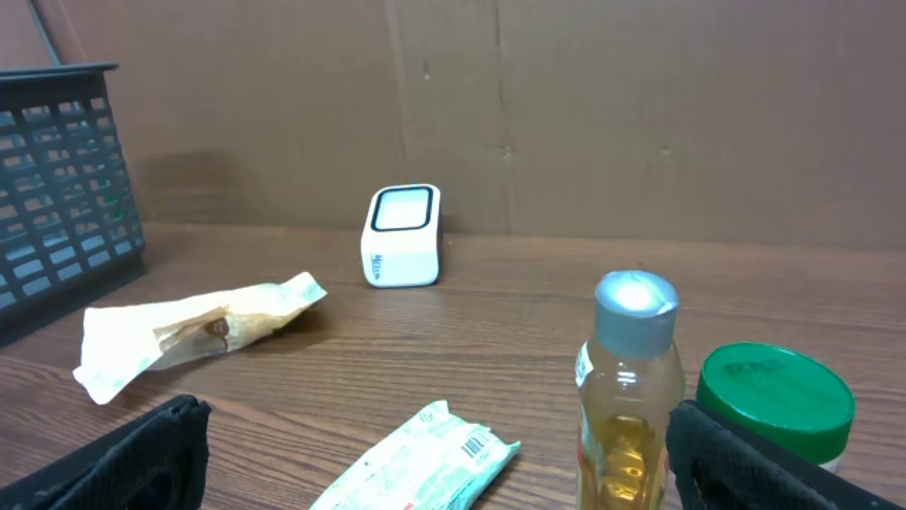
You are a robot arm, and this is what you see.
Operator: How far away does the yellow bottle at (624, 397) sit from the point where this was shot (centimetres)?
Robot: 18.0 cm
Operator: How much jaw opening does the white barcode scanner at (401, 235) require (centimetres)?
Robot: 9.3 cm
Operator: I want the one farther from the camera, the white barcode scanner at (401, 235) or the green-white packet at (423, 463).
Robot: the white barcode scanner
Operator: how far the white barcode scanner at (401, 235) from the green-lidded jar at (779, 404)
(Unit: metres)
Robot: 0.385 m
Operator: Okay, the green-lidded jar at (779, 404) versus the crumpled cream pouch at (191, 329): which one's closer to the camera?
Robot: the green-lidded jar
